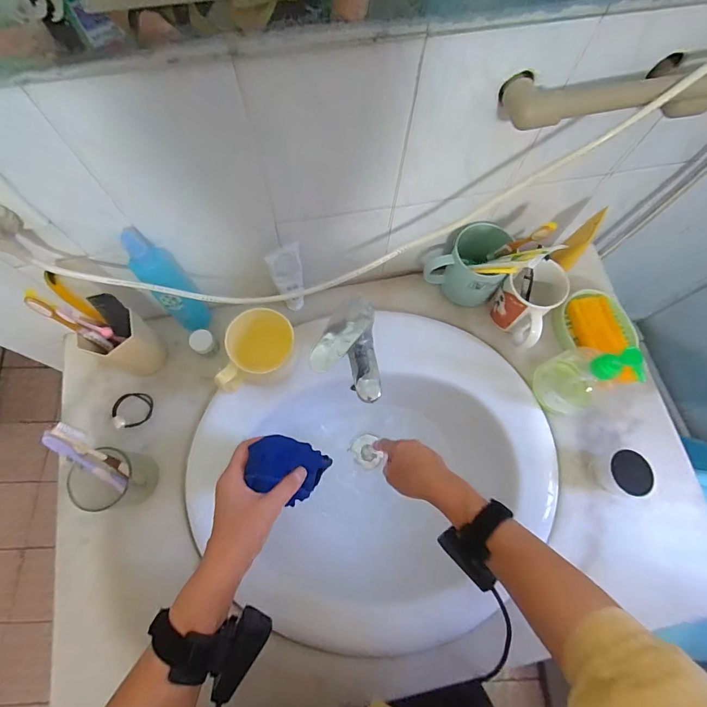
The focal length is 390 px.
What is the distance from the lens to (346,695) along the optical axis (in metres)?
0.503

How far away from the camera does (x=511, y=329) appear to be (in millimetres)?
600

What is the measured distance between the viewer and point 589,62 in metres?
0.351

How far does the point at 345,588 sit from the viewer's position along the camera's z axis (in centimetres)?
58.1

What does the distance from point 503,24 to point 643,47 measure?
149 millimetres

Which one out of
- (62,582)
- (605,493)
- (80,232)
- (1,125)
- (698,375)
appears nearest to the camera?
(1,125)

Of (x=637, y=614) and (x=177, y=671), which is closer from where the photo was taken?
(x=177, y=671)

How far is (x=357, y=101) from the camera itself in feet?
1.131

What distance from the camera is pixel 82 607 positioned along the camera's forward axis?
0.477 m

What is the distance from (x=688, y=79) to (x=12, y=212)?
619 millimetres

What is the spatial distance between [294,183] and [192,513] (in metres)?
0.449

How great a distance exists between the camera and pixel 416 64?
323 millimetres

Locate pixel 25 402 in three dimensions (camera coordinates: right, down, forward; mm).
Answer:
(-1151, 171, 1357)

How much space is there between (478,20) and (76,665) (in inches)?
30.37

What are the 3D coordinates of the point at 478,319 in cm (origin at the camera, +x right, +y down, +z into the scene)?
(20.1, -5.5, 62.1)

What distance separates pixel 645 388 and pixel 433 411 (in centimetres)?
33.1

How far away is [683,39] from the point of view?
0.351 metres

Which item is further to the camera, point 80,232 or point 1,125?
point 80,232

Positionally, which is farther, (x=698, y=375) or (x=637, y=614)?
(x=698, y=375)

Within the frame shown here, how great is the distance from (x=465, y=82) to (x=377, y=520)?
1.934 ft

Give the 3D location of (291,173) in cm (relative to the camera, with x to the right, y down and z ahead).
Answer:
(-6.7, -19.6, 42.0)

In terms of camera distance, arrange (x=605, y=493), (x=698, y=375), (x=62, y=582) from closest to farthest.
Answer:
(x=62, y=582) < (x=605, y=493) < (x=698, y=375)

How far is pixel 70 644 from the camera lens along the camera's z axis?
1.518 ft
